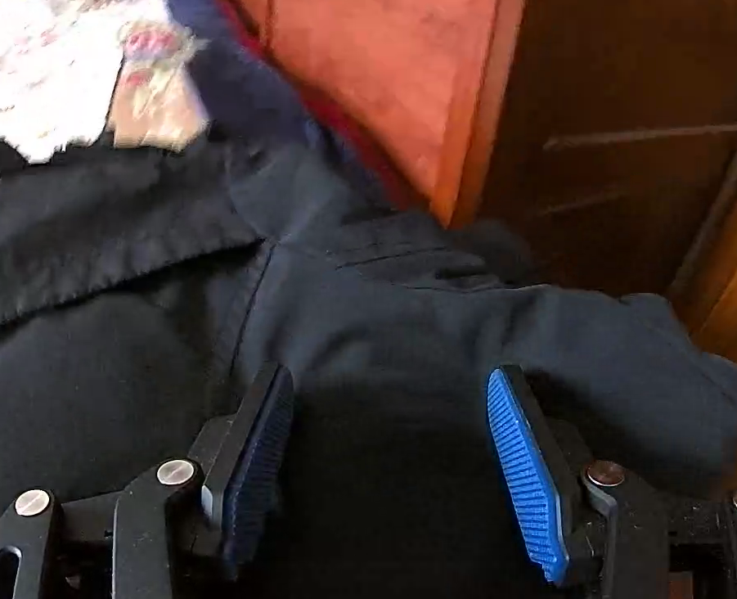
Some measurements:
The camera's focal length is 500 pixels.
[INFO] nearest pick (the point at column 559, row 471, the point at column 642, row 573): point at column 642, row 573
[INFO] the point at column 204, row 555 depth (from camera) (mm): 69
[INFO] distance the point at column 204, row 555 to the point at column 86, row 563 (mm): 26
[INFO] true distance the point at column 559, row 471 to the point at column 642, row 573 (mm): 29
